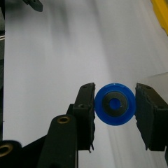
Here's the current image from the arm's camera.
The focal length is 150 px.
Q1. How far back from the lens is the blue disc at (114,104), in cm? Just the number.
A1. 8.6

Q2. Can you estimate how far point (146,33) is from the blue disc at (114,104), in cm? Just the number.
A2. 23.9

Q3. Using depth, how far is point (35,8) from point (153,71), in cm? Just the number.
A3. 21.5

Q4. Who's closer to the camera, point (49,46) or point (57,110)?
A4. point (57,110)

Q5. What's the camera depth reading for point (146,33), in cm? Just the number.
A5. 27.5

